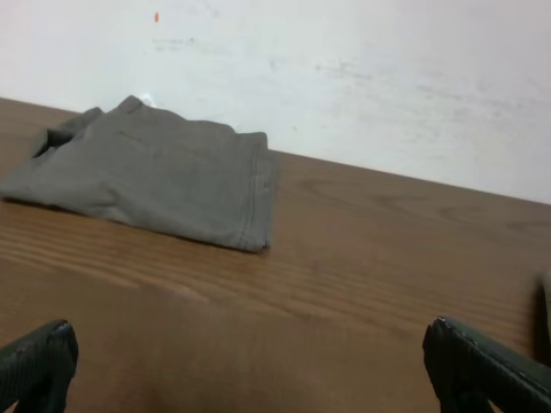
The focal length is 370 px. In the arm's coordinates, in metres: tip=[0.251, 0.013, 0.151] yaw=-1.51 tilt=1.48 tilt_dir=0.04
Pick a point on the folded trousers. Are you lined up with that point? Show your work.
Folded trousers: pixel (152, 172)
Where the gripper would land if lowered vertically: below the picture
Gap right in the picture ≈ -0.092 m
Gap up in the picture ≈ 0.319 m
Picture right, in the arm's axes = (cos(yaw), sin(yaw)) = (cos(-1.51), sin(-1.51)) = (0.061, -0.998)
Picture up, in the arm's axes = (-sin(yaw), cos(yaw)) = (0.998, 0.061)
Move = gap right × picture right + gap up × picture up = -0.092 × (0.061, -0.998) + 0.319 × (0.998, 0.061) = (0.313, 0.111) m
Target = tip + move = (0.251, 0.013) + (0.313, 0.111) = (0.564, 0.124) m
Distance to move = √(0.313² + 0.111²) = 0.332 m
Lined up (within 0.02 m)? 0.332 ≥ 0.02, so no
